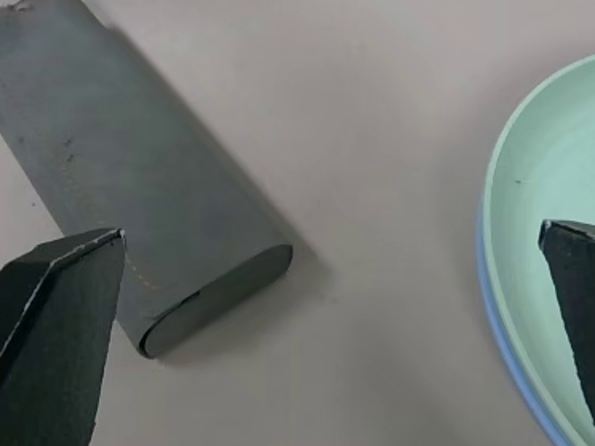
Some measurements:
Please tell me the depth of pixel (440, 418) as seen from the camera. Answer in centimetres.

about 19.9 centimetres

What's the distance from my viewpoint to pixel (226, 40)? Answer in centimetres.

about 28.1 centimetres

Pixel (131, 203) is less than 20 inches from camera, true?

yes

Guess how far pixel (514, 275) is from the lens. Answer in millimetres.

about 217 millimetres

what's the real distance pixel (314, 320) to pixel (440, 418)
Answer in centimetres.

about 4.9 centimetres

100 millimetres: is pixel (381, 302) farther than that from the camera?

yes

